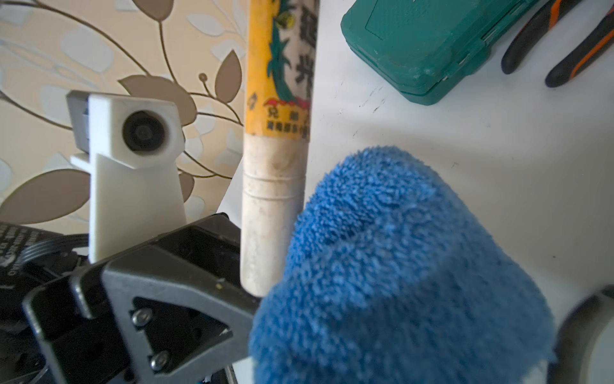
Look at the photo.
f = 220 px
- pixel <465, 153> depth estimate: 20.4 cm.
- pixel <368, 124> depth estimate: 29.2 cm.
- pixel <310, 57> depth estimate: 6.4 cm.
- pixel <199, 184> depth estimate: 58.5 cm.
